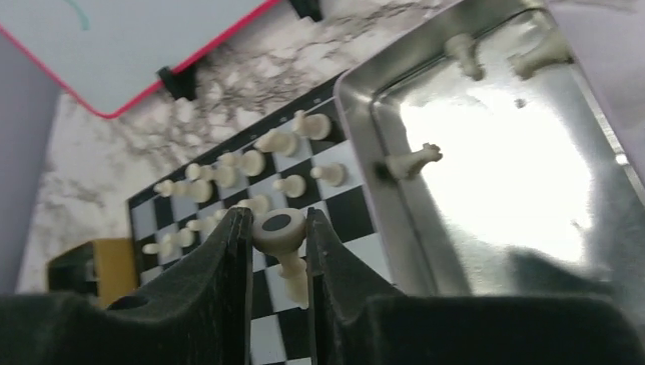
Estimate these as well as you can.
Q1. From the camera, how far is the spot at (409,65)? I need it in millimetres.
A1. ~273 millimeters

Q2. Is the spot at (67,227) or is the spot at (11,246) the farther one from the camera?
A2. the spot at (11,246)

Q3. Which one's nearer, the spot at (191,305) or the spot at (443,57)?
A3. the spot at (191,305)

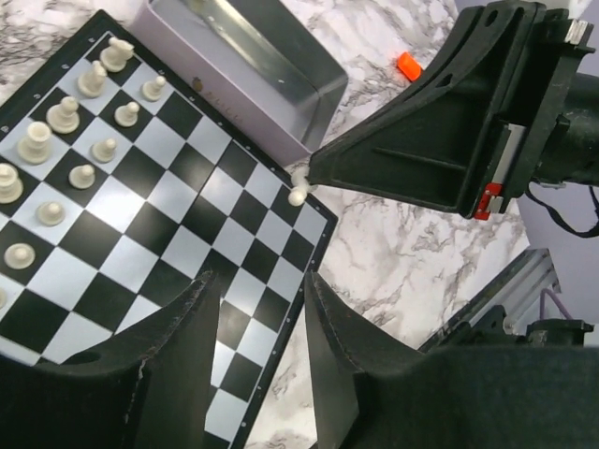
Q4. From the camera, how far is the spot at (192,71)? I need it in millimetres.
A4. ~334 millimeters

Q5. Is the spot at (23,96) or is the spot at (186,298) the farther one from the camera?
A5. the spot at (23,96)

Q6. Which one's nearer, the spot at (205,96) or the spot at (14,95)?
A6. the spot at (14,95)

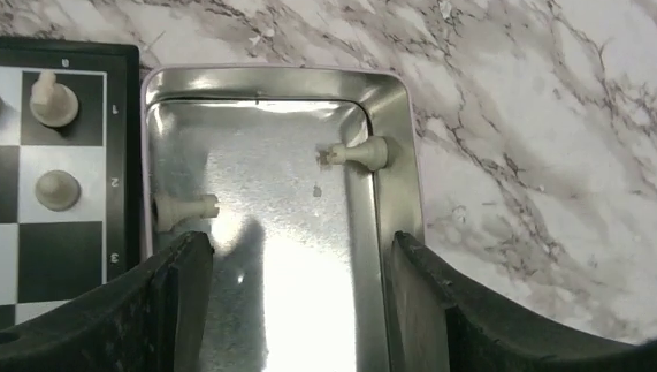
Q7. From the camera, how far is the spot at (472,167)? I need it in millimetres.
A7. ~289 millimeters

Q8. Is the spot at (111,27) or is the spot at (59,281) the farther one from the camera?
A8. the spot at (111,27)

Q9. Which one's nearer, the spot at (368,80) or the spot at (60,112)?
A9. the spot at (60,112)

